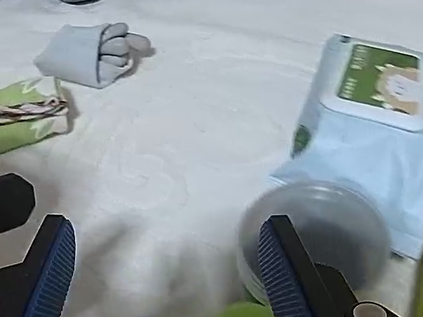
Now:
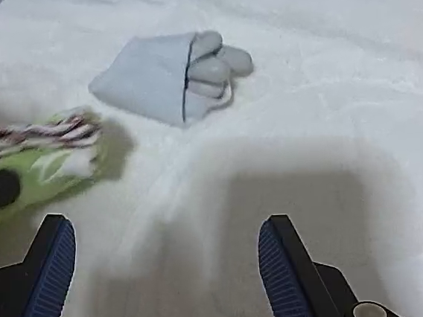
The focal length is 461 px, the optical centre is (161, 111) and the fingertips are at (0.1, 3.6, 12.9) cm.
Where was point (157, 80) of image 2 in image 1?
[78, 54]
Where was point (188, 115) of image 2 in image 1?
[102, 79]
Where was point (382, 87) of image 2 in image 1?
[248, 59]
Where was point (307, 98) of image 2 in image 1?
[190, 68]
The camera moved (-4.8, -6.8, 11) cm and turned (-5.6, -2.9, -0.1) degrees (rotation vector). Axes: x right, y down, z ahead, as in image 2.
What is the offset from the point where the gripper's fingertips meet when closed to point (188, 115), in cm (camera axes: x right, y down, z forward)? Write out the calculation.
In image 1: (102, 79)
Lens distortion: small
With the camera's turn undone = (102, 79) rotated by (5.6, 2.9, 0.1) degrees = (125, 33)
Disparity in y = 33 − 115 = -82 px
Pixels from centre = 33 − 111 = -78 px
Depth = (focal length × move down − pixels from centre × move ahead) ÷ disparity = (461 × (-6.8) − (-78) × 11) ÷ (-82) = (-3134.8 − (-858)) ÷ (-82) = -2276.8 ÷ (-82) = 27.8 cm
Right of the camera = (x − centre x) × depth ÷ focal length = (188 − 161) × 27.8 ÷ 461 = 1.6 cm
Down from the camera = (y − centre y) × depth ÷ focal length = (115 − 111) × 27.8 ÷ 461 = 0.2 cm
From the fingertips = (right, down, depth) − fingertips = (1.6, 0.2, 27.8) − (0.1, 3.6, 12.9) = (1.5, -3.4, 14.9) cm
Would the fingertips close on that exact spot? no
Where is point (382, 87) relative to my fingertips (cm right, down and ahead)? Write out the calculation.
In image 1: (248, 59)
Lens distortion: too large to triangulate
Estimated depth ≈ 27.9 cm
Right of the camera ≈ 14.6 cm
Down from the camera ≈ -1.6 cm
From the fingertips = (right, down, depth) − fingertips = (14.6, -1.6, 27.9) − (0.1, 3.6, 12.9) = (14.5, -5.2, 15.0) cm
Would the fingertips close on that exact spot? no
